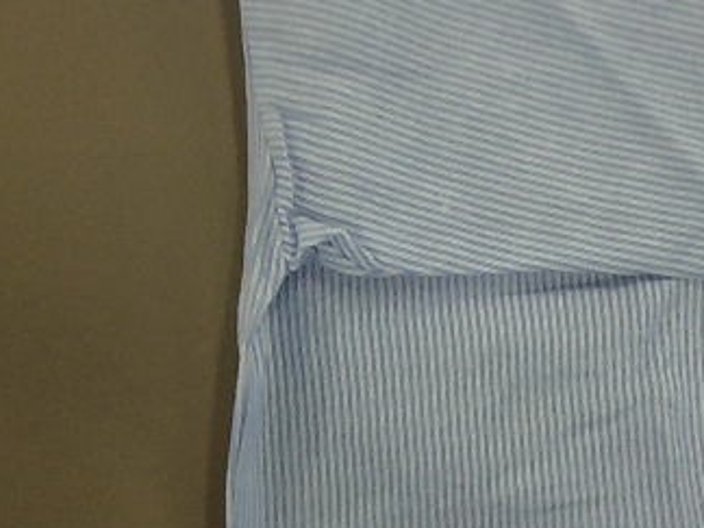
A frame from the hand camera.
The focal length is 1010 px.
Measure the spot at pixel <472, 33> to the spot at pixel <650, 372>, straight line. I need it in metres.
I get 0.111 metres.
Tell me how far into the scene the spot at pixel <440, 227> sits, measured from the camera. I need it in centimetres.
Its depth is about 28.7 centimetres.
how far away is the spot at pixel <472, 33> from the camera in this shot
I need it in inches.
I'd say 11.5 inches.
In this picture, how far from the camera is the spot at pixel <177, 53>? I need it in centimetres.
About 29.7 centimetres from the camera.
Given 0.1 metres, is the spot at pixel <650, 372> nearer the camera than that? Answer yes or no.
no
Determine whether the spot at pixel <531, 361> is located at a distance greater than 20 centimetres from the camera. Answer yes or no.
yes
